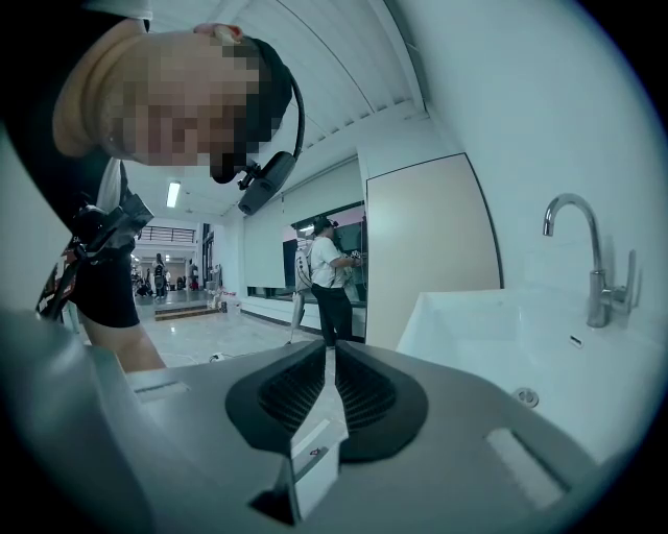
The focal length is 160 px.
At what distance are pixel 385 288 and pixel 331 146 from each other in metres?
2.178

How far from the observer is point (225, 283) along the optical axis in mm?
4249

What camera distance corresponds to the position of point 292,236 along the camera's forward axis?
2892mm

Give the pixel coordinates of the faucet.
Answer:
(598,300)

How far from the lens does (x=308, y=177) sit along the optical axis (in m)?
2.642

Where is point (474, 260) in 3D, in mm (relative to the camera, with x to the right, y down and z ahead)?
(897, -18, 778)

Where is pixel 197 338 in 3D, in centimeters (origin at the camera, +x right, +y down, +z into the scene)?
(-219.3, 125.5, 202.3)

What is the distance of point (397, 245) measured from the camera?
1116 millimetres

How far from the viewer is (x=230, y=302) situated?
3.851 metres

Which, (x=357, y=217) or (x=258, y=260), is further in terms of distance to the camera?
(x=258, y=260)

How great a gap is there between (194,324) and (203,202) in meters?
3.044

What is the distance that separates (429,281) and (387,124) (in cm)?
203.9

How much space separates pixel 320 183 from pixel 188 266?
192.16 inches

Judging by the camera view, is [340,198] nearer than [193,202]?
Yes

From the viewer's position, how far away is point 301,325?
99.29 inches

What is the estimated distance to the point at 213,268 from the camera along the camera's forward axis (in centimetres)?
466.0

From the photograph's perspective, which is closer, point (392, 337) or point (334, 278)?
point (392, 337)

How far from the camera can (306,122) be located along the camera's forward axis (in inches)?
68.02
